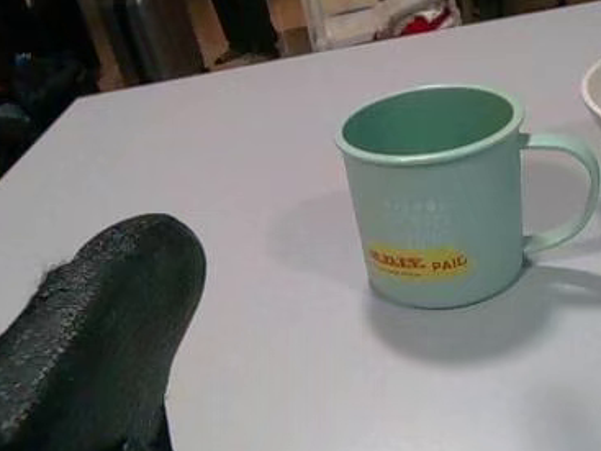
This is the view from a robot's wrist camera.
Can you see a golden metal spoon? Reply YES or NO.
NO
